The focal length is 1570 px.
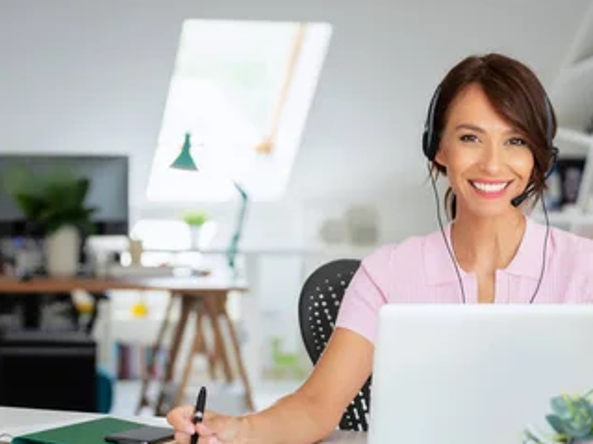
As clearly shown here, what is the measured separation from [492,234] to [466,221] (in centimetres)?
4

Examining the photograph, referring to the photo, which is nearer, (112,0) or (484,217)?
(484,217)

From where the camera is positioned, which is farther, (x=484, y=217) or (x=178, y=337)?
(x=178, y=337)

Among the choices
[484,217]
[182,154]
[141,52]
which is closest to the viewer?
[484,217]

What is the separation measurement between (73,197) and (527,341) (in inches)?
260

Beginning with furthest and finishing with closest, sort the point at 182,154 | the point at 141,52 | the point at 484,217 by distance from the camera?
the point at 141,52 > the point at 182,154 > the point at 484,217

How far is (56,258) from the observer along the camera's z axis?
8.12 m

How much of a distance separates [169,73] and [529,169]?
7.24 meters

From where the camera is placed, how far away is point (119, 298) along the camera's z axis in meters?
10.3

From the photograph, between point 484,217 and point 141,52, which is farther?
point 141,52

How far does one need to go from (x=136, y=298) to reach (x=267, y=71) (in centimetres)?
172

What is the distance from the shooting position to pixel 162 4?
349 inches

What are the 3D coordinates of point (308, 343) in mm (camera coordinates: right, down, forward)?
(20, 206, 2668)

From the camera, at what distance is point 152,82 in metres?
9.43

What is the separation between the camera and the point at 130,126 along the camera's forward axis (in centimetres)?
971

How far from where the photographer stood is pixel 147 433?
214 cm

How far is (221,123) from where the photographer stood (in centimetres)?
1041

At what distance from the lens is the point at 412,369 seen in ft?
5.97

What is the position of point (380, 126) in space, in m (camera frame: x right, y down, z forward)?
(0.52, -0.59, 9.70)

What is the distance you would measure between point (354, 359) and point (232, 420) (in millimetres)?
270

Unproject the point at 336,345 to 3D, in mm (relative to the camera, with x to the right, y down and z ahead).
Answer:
(59, 181, 2309)

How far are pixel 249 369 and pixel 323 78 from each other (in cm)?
180
